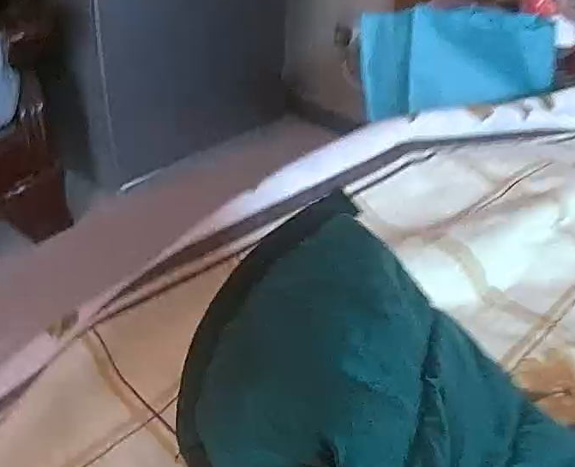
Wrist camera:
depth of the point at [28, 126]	1.037 m
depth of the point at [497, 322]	0.271 m
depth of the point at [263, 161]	1.407 m
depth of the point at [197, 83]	1.318 m
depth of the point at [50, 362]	0.246 m
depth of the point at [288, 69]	1.679 m
